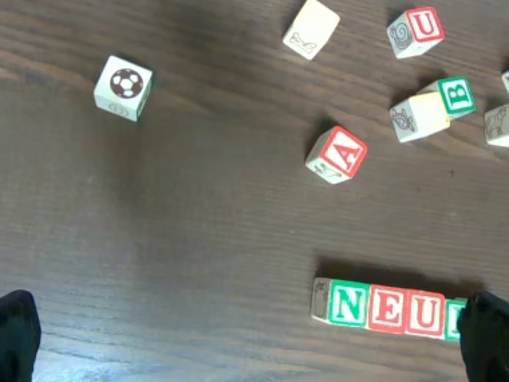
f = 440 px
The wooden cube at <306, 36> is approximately 3.0 centimeters in width.
